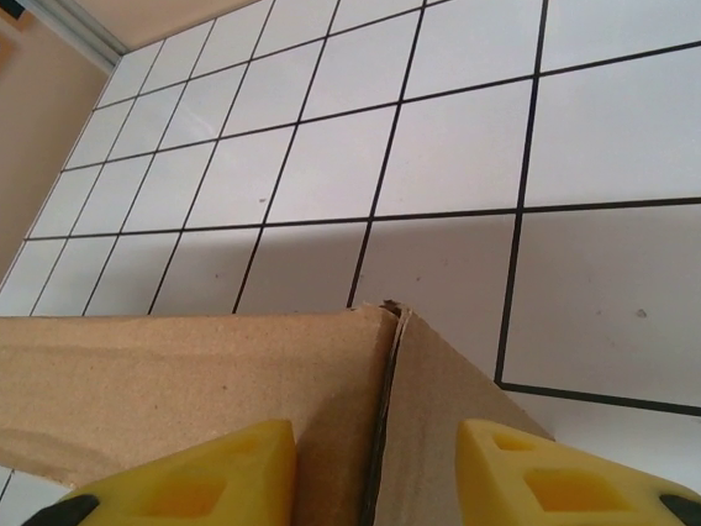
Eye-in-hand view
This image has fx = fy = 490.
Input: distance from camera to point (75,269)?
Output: 51.3 cm.
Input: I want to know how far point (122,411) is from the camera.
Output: 12.9 cm.
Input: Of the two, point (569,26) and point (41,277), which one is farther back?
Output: Point (41,277).
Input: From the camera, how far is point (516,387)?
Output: 23.5 cm.
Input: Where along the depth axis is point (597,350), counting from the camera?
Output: 22.2 cm.
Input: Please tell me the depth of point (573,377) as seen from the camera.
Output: 22.3 cm.
